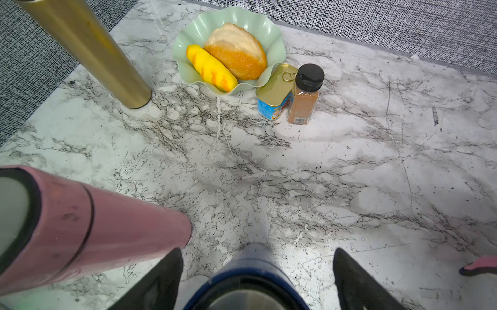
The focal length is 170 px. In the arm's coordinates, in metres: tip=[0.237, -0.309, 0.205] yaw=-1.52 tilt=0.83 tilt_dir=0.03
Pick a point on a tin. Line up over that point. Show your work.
Tin: at (276, 93)
Where the gripper would land: (250, 237)
Gap right in the picture: about 0.046 m
Gap up in the picture: about 0.229 m
Picture right, in the arm's axes = (cos(yaw), sin(yaw)) = (cos(-1.52), sin(-1.52)) = (0.051, -0.999)
Picture up, in the arm's axes = (-sin(yaw), cos(yaw)) = (0.999, 0.051)
Move = gap right * picture right + gap up * picture up = 0.046 * (0.051, -0.999) + 0.229 * (0.999, 0.051) = (0.231, -0.034) m
New position = tip + move = (0.237, -0.309) + (0.231, -0.034) = (0.468, -0.343) m
Distance to move = sqrt(0.231^2 + (-0.034)^2) = 0.233 m
Lined up before the move (within 0.02 m)? 0.233 >= 0.02, so no
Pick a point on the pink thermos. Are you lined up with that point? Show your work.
Pink thermos: at (108, 230)
Where the gripper would land: (250, 237)
Gap right in the picture: about -0.110 m
Gap up in the picture: about 0.012 m
Picture right, in the arm's axes = (cos(yaw), sin(yaw)) = (cos(-1.52), sin(-1.52)) = (0.051, -0.999)
Picture up, in the arm's axes = (-sin(yaw), cos(yaw)) = (0.999, 0.051)
Move = gap right * picture right + gap up * picture up = -0.110 * (0.051, -0.999) + 0.012 * (0.999, 0.051) = (0.006, 0.111) m
New position = tip + move = (0.237, -0.309) + (0.006, 0.111) = (0.243, -0.198) m
Distance to move = sqrt(0.006^2 + 0.111^2) = 0.111 m
Lined up (within 0.02 m)? 0.111 >= 0.02, so no
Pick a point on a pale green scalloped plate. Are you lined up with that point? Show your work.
Pale green scalloped plate: at (188, 35)
Where the gripper would land: (250, 237)
Gap right in the picture: about -0.136 m
Gap up in the picture: about 0.374 m
Picture right, in the arm's axes = (cos(yaw), sin(yaw)) = (cos(-1.52), sin(-1.52)) = (0.051, -0.999)
Picture up, in the arm's axes = (-sin(yaw), cos(yaw)) = (0.999, 0.051)
Move = gap right * picture right + gap up * picture up = -0.136 * (0.051, -0.999) + 0.374 * (0.999, 0.051) = (0.367, 0.155) m
New position = tip + move = (0.237, -0.309) + (0.367, 0.155) = (0.604, -0.154) m
Distance to move = sqrt(0.367^2 + 0.155^2) = 0.398 m
Lined up (within 0.02 m)? 0.398 >= 0.02, so no
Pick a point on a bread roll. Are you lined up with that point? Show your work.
Bread roll: at (236, 51)
Where the gripper would land: (250, 237)
Gap right in the picture: about -0.030 m
Gap up in the picture: about 0.314 m
Picture right, in the arm's axes = (cos(yaw), sin(yaw)) = (cos(-1.52), sin(-1.52)) = (0.051, -0.999)
Picture up, in the arm's axes = (-sin(yaw), cos(yaw)) = (0.999, 0.051)
Move = gap right * picture right + gap up * picture up = -0.030 * (0.051, -0.999) + 0.314 * (0.999, 0.051) = (0.312, 0.046) m
New position = tip + move = (0.237, -0.309) + (0.312, 0.046) = (0.549, -0.263) m
Distance to move = sqrt(0.312^2 + 0.046^2) = 0.315 m
Lined up (within 0.02 m)? 0.315 >= 0.02, so no
